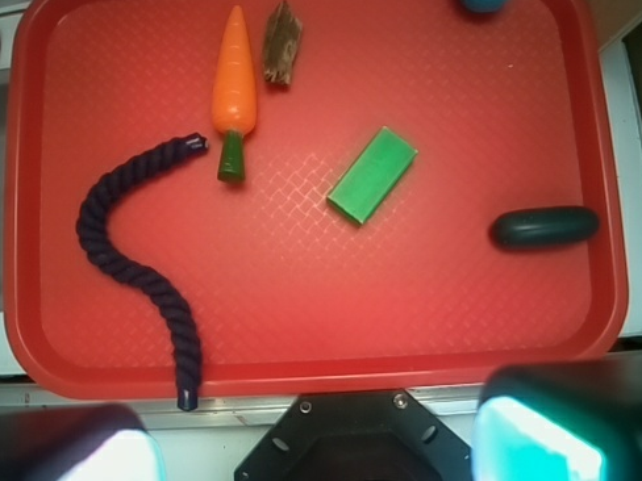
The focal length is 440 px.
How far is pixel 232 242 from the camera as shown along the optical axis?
0.30m

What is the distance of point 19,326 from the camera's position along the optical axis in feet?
0.88

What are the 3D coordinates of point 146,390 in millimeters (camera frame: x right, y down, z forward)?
(-110, 94, 264)

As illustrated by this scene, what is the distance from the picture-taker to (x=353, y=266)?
0.29 m

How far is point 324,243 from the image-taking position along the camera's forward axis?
11.67 inches

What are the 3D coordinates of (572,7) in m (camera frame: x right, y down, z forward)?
(0.186, -0.174, 0.316)

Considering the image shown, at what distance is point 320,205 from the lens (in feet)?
0.99

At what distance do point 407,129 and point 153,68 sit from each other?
18.7 centimetres

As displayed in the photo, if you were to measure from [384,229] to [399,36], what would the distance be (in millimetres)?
144

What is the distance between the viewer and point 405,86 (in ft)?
1.04

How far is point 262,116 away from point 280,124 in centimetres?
1.4

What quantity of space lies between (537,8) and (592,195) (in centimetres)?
15.0

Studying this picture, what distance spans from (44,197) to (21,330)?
0.09 meters

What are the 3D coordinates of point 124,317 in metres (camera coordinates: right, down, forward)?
(-0.132, 0.051, 0.286)

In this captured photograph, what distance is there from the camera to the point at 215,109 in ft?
0.97

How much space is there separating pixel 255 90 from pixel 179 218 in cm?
10.3

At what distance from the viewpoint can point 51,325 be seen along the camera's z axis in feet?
0.93

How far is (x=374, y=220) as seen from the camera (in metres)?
0.30
